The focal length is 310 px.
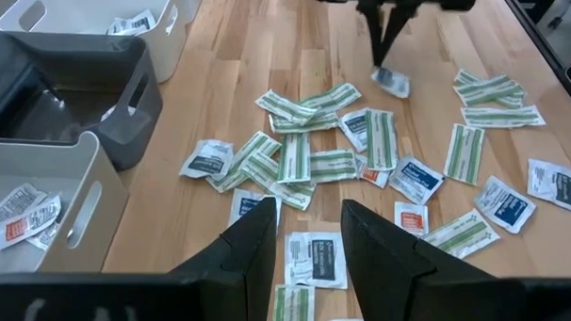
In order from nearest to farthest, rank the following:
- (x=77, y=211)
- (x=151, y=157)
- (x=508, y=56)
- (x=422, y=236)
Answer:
(x=77, y=211), (x=422, y=236), (x=151, y=157), (x=508, y=56)

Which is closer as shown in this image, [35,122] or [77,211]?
[77,211]

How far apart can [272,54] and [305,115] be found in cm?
13.7

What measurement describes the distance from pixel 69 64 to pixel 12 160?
0.139m

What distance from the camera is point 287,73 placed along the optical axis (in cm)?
42.7

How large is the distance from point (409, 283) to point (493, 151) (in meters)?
0.361

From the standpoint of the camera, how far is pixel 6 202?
1.019 ft

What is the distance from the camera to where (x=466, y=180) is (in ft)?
1.072

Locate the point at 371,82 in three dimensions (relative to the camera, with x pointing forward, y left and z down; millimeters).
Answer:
(417, -118, -107)

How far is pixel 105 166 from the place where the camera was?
0.270m

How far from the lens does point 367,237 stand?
8.1cm

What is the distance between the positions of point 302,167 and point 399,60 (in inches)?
9.47

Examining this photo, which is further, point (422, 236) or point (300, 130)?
point (300, 130)

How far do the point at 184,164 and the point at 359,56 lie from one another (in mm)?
295

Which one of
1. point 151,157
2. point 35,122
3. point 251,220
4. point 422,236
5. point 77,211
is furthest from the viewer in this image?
point 35,122

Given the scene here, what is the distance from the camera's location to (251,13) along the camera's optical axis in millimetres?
518

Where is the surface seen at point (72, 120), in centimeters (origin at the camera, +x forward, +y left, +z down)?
(38.3, 27.0, -5.0)

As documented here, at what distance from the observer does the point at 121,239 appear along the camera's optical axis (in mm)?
291

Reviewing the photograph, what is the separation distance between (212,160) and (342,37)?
0.957 feet

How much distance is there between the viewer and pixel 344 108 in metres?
0.388

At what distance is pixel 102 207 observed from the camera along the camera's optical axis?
10.57 inches

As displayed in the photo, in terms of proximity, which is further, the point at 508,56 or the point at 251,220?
the point at 508,56

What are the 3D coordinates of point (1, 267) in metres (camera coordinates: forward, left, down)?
(0.275, 0.260, 0.098)
